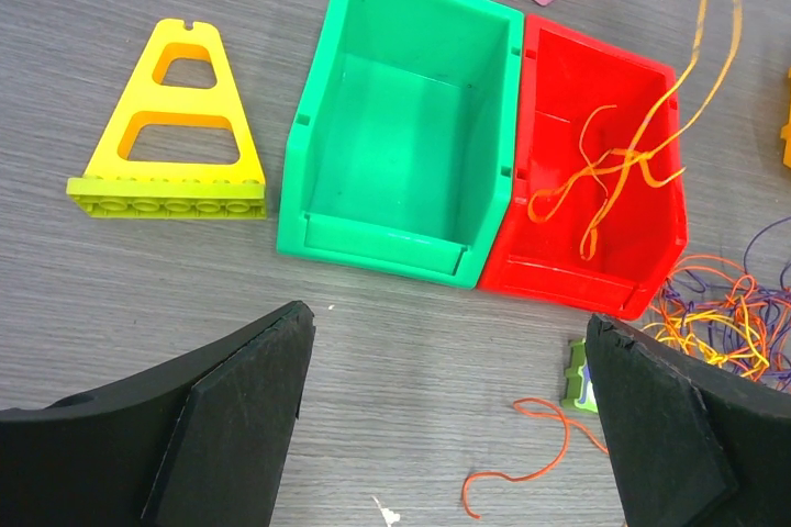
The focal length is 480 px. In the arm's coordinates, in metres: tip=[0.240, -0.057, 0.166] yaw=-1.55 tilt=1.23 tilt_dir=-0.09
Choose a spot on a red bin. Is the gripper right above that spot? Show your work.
Red bin: at (582, 76)
Where the gripper would land: (376, 378)
Gap right in the picture ≈ 0.132 m
Gap up in the picture ≈ 0.214 m
Picture right, in the arm's axes = (cos(yaw), sin(yaw)) = (cos(-1.55), sin(-1.55)) = (0.021, -1.000)
Picture up, in the arm's axes = (-sin(yaw), cos(yaw)) = (1.000, 0.021)
Move = gap right · picture right + gap up · picture up = 0.132 · (0.021, -1.000) + 0.214 · (1.000, 0.021) = (0.217, -0.128) m
Target = tip + move = (0.240, -0.057) + (0.217, -0.128) = (0.457, -0.185) m
Length of the move = √(0.217² + (-0.128)²) = 0.252 m
Lined up (within 0.02 m)? 0.252 ≥ 0.02, so no
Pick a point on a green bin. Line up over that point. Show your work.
Green bin: at (398, 164)
Where the gripper would land: (376, 378)
Gap right in the picture ≈ 0.007 m
Gap up in the picture ≈ 0.149 m
Picture right, in the arm's axes = (cos(yaw), sin(yaw)) = (cos(-1.55), sin(-1.55)) = (0.021, -1.000)
Picture up, in the arm's axes = (-sin(yaw), cos(yaw)) = (1.000, 0.021)
Move = gap right · picture right + gap up · picture up = 0.007 · (0.021, -1.000) + 0.149 · (1.000, 0.021) = (0.149, -0.004) m
Target = tip + move = (0.240, -0.057) + (0.149, -0.004) = (0.389, -0.061) m
Length of the move = √(0.149² + (-0.004)²) = 0.149 m
Lined up already (within 0.02 m)? 0.149 ≥ 0.02, so no
